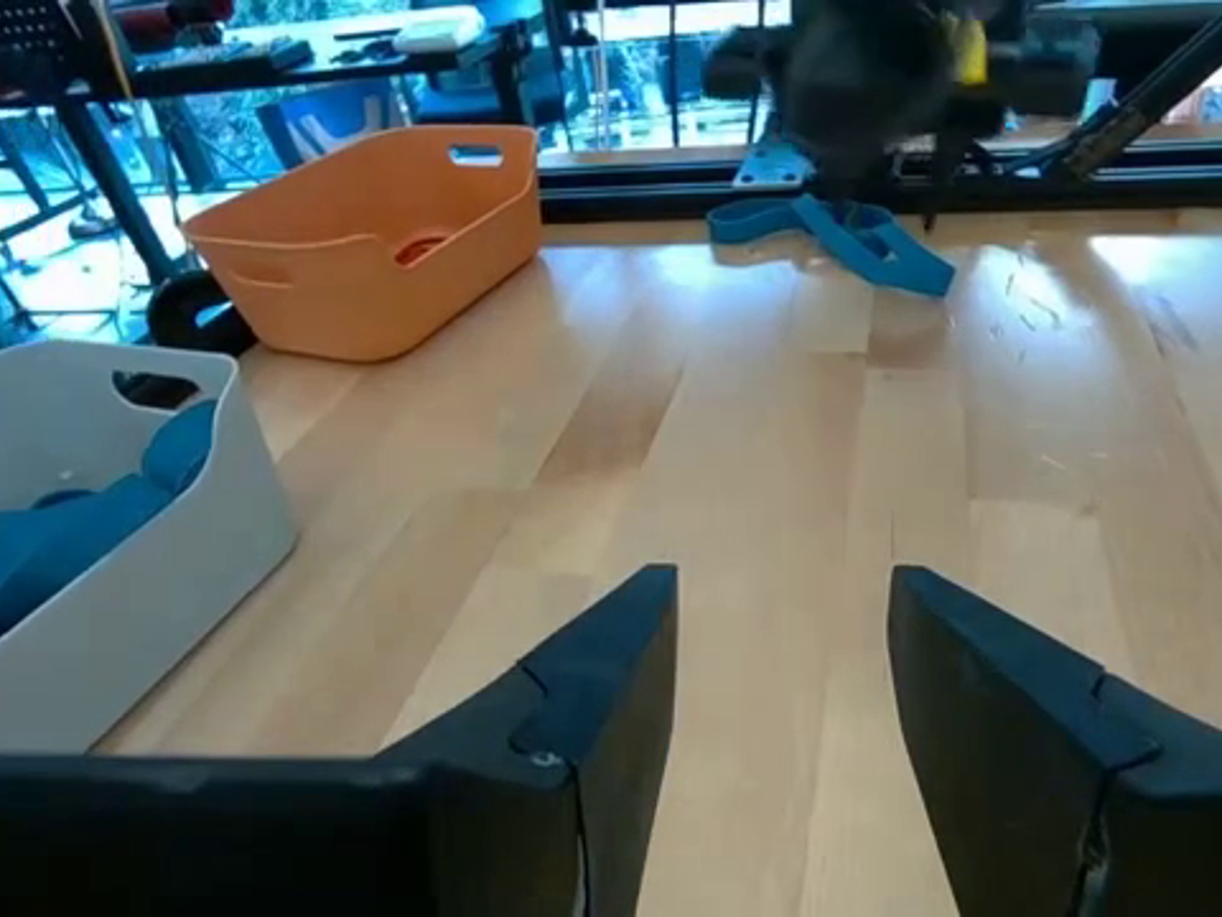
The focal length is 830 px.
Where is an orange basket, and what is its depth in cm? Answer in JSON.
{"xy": [362, 245], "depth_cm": 42.4}
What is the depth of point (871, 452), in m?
0.356
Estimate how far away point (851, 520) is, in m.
0.323
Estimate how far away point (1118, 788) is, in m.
0.058
